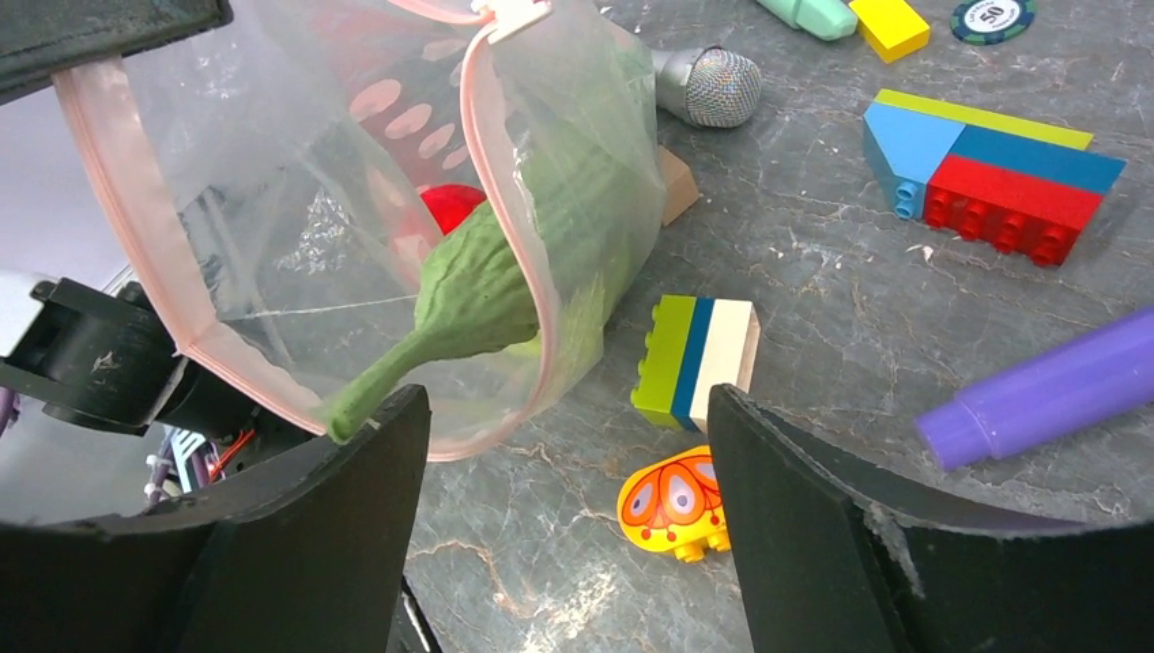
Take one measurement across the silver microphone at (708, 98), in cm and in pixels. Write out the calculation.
Physical size ≈ 4.6 cm
Edge pixels: (705, 48), (710, 127)
Size in the image = √((710 - 705)² + (127 - 48)²) = 79 px
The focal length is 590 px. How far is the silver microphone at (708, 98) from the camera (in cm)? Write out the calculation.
Depth = focal length × physical size / size in the image = 590 × 4.6 / 79 = 34.4 cm
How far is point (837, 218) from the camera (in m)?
0.327
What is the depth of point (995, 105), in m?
0.316
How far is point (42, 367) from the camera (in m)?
0.324
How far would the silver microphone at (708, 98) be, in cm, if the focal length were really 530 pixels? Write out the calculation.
Depth = focal length × physical size / size in the image = 530 × 4.6 / 79 = 30.9 cm
